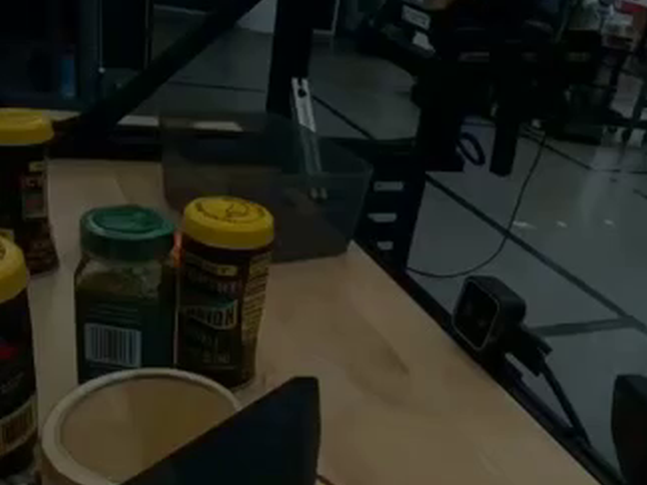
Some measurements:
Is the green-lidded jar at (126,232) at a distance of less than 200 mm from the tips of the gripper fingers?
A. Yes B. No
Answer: B. No
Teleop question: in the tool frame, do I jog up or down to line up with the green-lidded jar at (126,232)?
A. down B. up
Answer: A. down
